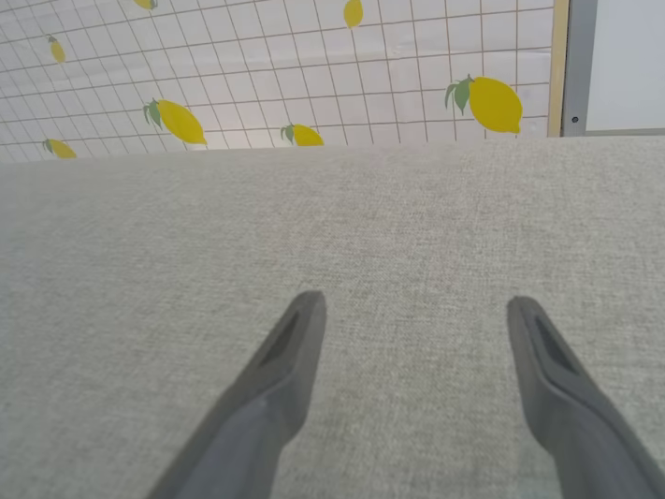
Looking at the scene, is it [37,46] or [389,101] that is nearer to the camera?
[389,101]

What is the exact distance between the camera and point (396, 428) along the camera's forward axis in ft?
0.375

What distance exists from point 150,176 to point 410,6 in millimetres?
497

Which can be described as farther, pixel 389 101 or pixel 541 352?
pixel 389 101

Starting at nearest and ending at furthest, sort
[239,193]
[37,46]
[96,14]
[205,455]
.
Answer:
[205,455] < [239,193] < [96,14] < [37,46]

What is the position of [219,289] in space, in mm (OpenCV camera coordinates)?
(-41, 15, 179)

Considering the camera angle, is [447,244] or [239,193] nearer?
[447,244]

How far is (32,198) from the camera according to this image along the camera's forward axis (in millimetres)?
307

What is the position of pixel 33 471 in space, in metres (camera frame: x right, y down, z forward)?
(-0.078, 0.059, 0.130)

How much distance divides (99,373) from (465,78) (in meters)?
0.649

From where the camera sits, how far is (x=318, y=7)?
2.269 ft

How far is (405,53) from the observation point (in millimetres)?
682

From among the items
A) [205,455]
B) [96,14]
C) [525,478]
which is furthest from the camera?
[96,14]

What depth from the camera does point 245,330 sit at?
157 mm

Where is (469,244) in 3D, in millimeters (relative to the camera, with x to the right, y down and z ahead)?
(53, -2, 171)

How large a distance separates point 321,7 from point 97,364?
0.659 m

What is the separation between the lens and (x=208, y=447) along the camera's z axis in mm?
73

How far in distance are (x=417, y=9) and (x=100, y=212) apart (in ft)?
1.789

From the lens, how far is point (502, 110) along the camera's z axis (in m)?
0.675

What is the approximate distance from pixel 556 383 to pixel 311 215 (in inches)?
5.98

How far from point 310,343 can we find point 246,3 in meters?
0.750

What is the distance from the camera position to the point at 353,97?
0.755 metres

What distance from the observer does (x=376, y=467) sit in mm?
108
